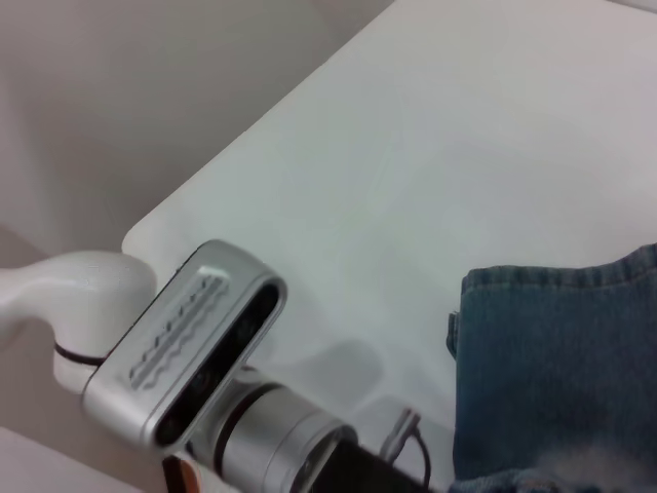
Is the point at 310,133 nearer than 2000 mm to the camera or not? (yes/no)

yes

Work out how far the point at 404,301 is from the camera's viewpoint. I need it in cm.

52.4 cm

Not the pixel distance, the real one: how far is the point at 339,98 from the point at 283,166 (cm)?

11.1 cm

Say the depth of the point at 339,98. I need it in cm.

75.7 cm

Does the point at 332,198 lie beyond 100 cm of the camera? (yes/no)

no

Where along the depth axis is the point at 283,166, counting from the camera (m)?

0.734 m

